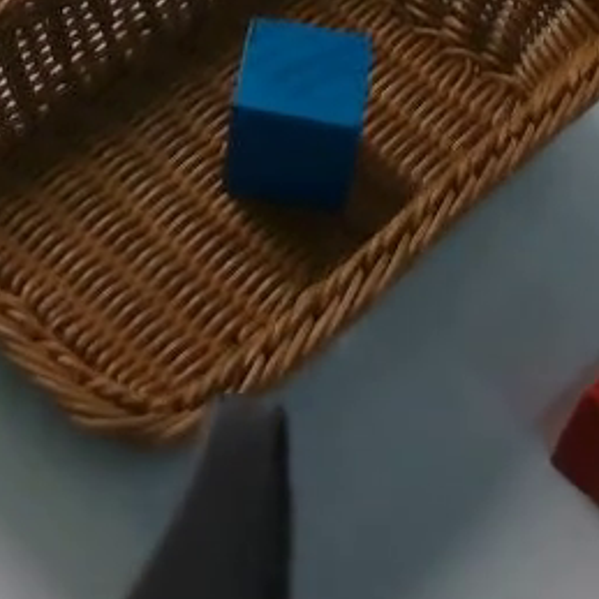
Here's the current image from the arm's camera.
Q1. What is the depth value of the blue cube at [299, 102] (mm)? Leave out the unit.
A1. 529

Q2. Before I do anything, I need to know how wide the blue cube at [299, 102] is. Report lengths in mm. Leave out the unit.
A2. 49

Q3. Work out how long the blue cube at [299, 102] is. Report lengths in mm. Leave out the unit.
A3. 72

